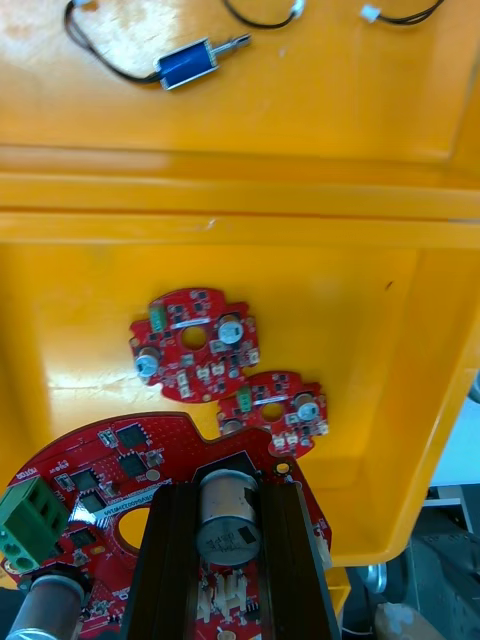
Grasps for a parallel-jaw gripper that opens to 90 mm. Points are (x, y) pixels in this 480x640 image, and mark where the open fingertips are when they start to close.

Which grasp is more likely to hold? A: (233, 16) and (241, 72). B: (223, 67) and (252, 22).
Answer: A

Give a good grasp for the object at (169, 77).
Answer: [[177, 24], [204, 100]]

